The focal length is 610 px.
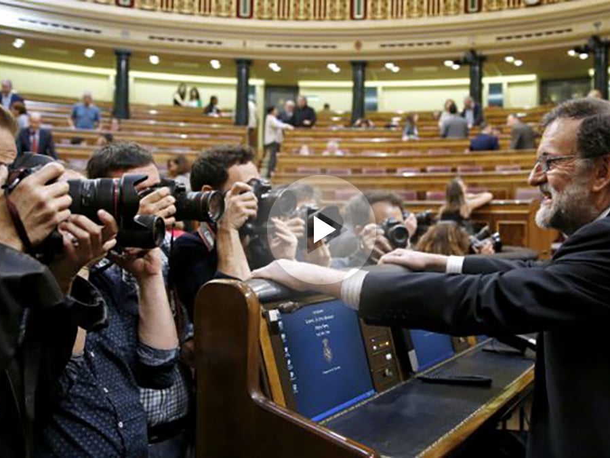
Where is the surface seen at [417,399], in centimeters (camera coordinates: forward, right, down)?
(154, 29, 43)

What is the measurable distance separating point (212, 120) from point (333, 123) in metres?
2.78

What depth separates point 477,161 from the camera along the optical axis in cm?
765

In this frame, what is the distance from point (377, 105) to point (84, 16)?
7246 millimetres

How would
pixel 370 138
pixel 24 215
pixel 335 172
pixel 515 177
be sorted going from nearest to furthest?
pixel 24 215
pixel 515 177
pixel 335 172
pixel 370 138

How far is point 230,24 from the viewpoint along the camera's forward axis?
39.8ft

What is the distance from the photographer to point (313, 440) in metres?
1.15

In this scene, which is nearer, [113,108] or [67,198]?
[67,198]

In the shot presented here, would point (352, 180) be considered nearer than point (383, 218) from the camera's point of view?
No

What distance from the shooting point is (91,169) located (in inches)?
67.8

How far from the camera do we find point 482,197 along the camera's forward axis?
19.9ft

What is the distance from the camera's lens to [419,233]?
4.22 m

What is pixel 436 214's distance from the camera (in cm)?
636

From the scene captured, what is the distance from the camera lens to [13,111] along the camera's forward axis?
7848 millimetres

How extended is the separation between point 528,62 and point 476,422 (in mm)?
12571

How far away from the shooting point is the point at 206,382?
1388 mm

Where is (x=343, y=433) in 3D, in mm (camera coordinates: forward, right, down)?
(1289, 83, 434)

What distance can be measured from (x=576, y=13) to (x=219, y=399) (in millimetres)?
11104

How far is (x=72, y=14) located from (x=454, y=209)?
30.1 feet

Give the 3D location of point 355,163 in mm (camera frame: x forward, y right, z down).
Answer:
(8040, 669, -861)

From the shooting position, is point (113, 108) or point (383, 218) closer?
point (383, 218)

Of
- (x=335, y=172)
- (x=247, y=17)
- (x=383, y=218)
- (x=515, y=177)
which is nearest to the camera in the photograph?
(x=383, y=218)

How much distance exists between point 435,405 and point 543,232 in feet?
15.1
